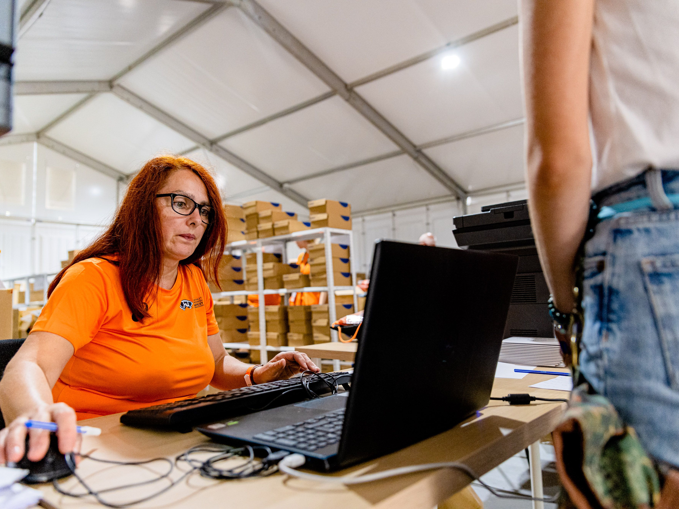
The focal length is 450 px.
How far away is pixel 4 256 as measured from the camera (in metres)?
8.37

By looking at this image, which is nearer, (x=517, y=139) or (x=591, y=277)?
(x=591, y=277)

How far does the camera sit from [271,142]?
771cm

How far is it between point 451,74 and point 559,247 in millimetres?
5663

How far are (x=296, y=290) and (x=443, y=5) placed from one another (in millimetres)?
3370

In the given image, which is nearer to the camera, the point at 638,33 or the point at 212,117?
the point at 638,33

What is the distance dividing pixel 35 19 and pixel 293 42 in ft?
9.06

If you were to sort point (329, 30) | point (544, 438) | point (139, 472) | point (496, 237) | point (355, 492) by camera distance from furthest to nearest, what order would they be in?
point (329, 30) > point (496, 237) > point (544, 438) > point (139, 472) > point (355, 492)

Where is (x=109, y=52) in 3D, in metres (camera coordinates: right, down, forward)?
(-3.15, -2.77, 6.17)

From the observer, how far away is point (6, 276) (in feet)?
27.6

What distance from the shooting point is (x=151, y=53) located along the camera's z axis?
6.24m

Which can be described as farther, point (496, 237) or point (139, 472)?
point (496, 237)

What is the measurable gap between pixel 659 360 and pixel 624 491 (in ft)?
0.40

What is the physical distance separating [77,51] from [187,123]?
2.02 meters

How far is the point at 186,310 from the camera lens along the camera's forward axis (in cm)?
127

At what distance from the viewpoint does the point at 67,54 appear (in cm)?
596

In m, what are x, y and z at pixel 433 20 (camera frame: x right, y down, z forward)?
(1.03, -2.57, 4.90)

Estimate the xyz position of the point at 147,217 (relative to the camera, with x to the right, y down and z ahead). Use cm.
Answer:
(-53, -10, 124)

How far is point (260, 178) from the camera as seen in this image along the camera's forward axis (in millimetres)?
8650

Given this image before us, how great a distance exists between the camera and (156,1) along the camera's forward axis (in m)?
5.11

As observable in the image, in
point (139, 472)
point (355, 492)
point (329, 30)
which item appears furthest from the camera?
point (329, 30)

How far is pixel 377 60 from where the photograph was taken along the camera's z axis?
5.61m

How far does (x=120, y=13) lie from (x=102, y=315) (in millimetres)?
5478
